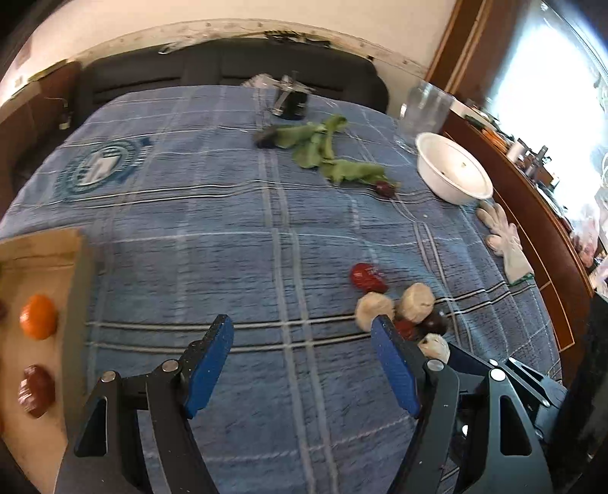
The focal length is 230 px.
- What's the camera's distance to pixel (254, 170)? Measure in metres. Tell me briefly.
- The camera sees pixel (254, 170) at a depth of 0.240 meters.
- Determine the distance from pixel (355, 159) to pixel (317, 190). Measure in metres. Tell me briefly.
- The real-world distance between pixel (355, 159) and pixel (317, 190) is approximately 0.115 meters.
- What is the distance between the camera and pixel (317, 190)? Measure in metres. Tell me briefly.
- The distance between the lens and pixel (317, 190) is 0.234 meters.
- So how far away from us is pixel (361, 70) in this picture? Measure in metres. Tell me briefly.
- The estimated depth of pixel (361, 70) from the camera is 0.892 meters.
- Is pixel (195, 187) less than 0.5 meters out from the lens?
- yes
